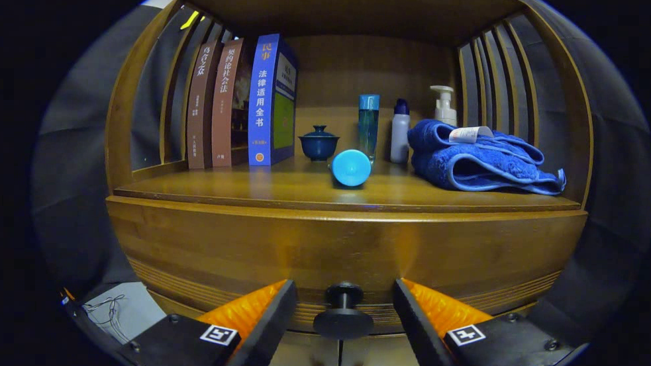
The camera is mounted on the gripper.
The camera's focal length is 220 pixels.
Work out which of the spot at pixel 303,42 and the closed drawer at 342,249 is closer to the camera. The closed drawer at 342,249.
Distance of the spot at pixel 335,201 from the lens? 0.139 meters.
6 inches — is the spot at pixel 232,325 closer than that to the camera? Yes.
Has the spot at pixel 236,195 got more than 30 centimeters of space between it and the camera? No.
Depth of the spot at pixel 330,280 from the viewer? 0.135 meters.
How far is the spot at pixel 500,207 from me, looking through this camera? 0.124 meters.
